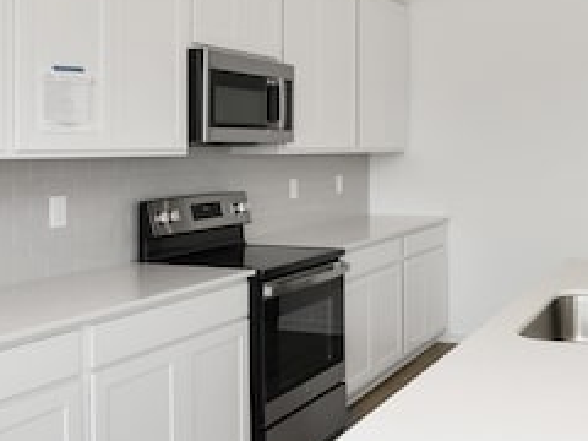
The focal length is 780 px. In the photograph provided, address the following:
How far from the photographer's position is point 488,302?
506 centimetres

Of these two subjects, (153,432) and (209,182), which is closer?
(153,432)

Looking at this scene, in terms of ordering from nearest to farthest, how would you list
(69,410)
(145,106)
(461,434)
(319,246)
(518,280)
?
(461,434), (69,410), (145,106), (319,246), (518,280)

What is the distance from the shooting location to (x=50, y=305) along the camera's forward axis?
2581mm

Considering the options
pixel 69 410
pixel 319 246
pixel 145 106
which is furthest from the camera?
pixel 319 246

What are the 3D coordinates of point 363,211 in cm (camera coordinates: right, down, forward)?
(49, -6, 535)

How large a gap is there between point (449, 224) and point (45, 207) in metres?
2.84

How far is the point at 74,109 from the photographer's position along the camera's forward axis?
2.68 meters

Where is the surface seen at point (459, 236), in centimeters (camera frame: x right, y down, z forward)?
(110, 11, 514)

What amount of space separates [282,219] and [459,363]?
8.89 feet

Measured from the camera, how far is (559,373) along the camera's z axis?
165cm

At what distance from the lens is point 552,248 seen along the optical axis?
4.82 m

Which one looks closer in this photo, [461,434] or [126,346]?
[461,434]

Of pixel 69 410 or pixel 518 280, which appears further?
pixel 518 280

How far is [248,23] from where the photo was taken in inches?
138

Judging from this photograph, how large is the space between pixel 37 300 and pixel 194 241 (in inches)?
40.6

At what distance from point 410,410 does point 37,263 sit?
186cm

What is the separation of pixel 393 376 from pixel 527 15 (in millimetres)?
2382

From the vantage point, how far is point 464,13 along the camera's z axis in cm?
495

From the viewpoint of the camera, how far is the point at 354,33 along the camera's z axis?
174 inches

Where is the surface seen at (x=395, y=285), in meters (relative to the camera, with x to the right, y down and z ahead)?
(0.58, 0.36, 4.46)

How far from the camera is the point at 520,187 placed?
4.89m

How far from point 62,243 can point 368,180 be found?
8.77 ft
